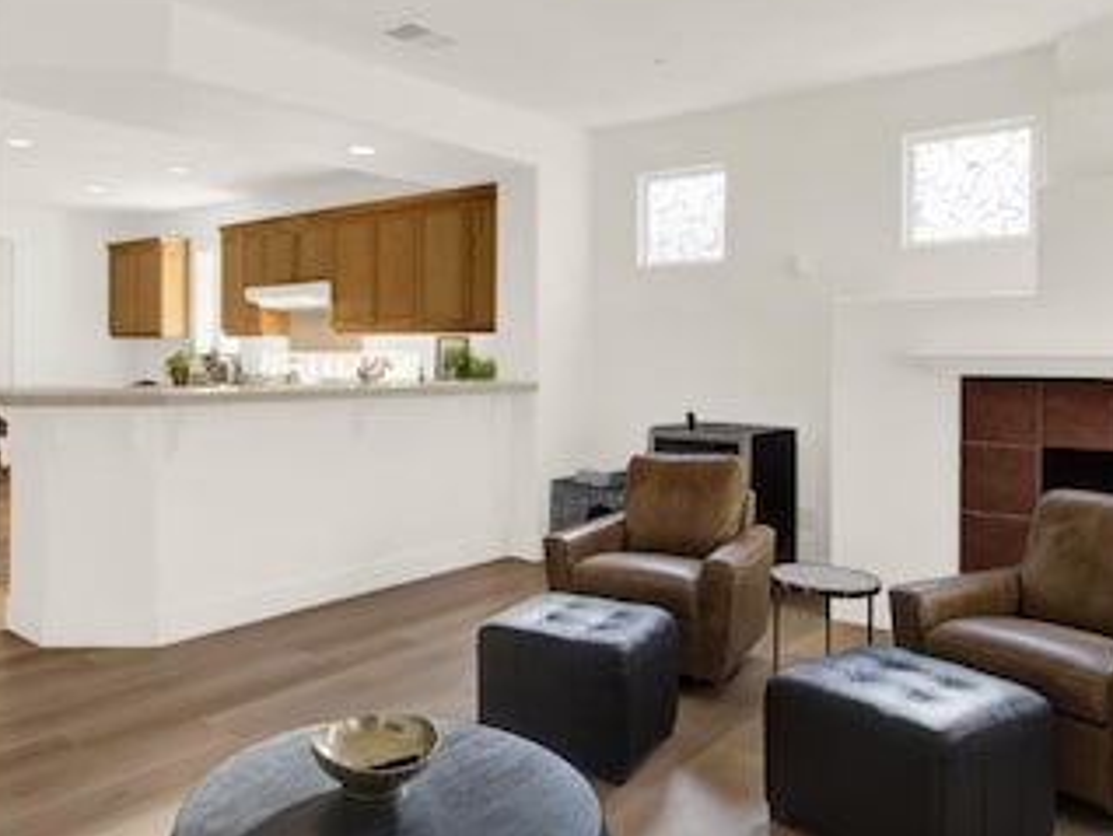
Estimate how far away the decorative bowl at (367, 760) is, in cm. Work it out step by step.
Opposite edges: (310, 748), (437, 748)
True size ≈ 25.1 cm
Size in pixels = 437 − 310 = 127 px
Focal length ≈ 980 px
Distance = focal length × true size ÷ size in pixels = 980 × 25.1 ÷ 127 = 193.7 cm
